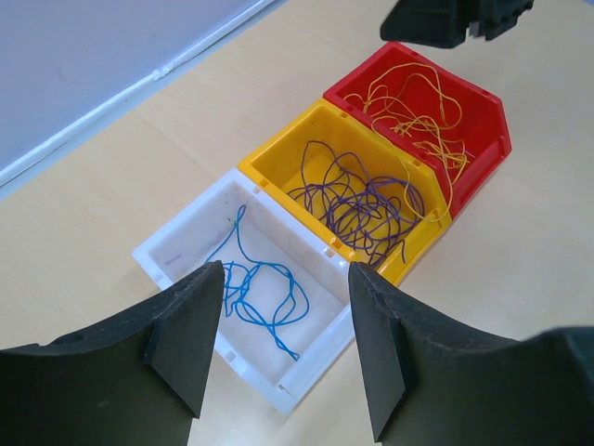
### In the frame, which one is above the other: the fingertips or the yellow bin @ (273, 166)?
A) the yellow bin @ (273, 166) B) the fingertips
A

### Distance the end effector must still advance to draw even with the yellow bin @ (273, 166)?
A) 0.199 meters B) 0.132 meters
A

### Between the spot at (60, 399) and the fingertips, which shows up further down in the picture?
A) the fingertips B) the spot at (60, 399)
B

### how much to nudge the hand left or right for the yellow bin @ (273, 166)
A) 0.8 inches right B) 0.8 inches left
B

